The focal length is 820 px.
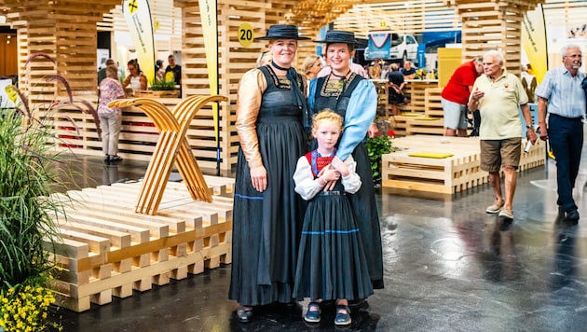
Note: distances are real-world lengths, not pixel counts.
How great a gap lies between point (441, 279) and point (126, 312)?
6.90 ft

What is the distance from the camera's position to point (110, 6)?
1476cm

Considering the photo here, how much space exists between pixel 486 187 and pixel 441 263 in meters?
3.83

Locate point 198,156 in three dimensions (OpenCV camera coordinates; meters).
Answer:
(-1.38, -0.14, 11.93)

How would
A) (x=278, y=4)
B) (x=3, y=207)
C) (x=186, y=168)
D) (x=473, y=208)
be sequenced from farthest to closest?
(x=278, y=4) > (x=473, y=208) > (x=186, y=168) > (x=3, y=207)

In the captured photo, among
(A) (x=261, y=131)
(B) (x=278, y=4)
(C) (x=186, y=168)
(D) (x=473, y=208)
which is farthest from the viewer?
(B) (x=278, y=4)

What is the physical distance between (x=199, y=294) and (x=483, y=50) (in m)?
9.79

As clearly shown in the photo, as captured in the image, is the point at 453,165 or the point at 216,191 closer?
the point at 216,191

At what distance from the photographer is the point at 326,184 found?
14.4 ft

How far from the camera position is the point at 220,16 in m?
11.4

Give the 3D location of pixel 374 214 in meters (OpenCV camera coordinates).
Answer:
(0.45, 0.28, 4.62)

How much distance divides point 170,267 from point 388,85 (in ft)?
37.3

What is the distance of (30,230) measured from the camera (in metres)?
4.08

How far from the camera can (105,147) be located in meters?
12.7

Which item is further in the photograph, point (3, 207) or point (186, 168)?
point (186, 168)

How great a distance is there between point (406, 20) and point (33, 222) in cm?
2304

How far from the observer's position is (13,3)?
14.3 m

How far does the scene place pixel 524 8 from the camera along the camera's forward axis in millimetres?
14008

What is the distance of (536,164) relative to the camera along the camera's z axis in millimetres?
11477

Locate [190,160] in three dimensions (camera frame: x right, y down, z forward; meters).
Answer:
(-0.78, -0.04, 6.16)

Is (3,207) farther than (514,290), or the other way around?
(514,290)

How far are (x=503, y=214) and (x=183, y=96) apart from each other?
5.87 m

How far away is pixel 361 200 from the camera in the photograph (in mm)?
4551
